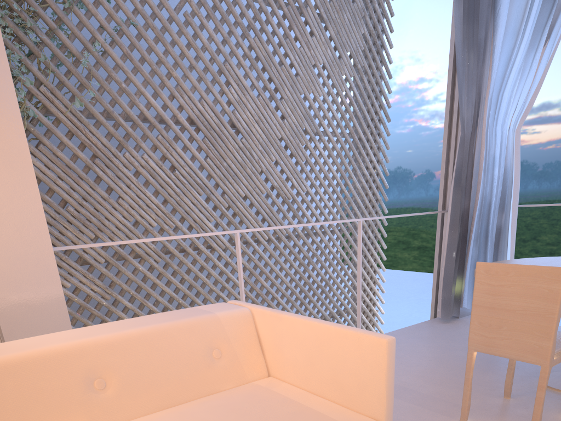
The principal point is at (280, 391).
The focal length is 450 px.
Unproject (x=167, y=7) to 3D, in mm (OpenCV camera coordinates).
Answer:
(-647, -2206, 2592)

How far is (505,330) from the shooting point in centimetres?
102

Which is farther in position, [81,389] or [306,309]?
[306,309]

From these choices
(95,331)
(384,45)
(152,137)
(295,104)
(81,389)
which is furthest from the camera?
(384,45)

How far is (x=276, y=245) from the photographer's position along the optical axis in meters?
3.59

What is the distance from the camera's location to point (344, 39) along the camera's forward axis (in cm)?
355

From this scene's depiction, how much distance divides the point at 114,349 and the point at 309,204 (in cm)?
329

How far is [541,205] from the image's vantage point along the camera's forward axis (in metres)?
1.89

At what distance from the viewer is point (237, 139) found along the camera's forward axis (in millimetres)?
3105

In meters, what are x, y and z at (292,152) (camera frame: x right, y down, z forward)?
(0.09, -1.85, 3.47)

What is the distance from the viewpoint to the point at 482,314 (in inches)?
41.6

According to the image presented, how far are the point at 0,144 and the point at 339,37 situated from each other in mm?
3575

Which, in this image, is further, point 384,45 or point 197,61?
point 384,45

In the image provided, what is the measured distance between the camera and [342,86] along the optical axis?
3.65 meters

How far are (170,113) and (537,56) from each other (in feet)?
10.5

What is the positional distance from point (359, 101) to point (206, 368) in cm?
386

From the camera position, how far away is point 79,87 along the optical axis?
2435 mm

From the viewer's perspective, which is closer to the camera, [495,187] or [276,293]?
[495,187]

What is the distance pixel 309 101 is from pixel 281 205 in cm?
81

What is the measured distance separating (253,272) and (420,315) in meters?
5.25

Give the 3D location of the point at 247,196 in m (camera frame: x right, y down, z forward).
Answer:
(-0.24, -1.42, 3.29)

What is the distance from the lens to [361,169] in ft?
13.4

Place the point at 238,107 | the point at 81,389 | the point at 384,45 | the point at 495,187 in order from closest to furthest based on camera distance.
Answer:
1. the point at 81,389
2. the point at 495,187
3. the point at 238,107
4. the point at 384,45
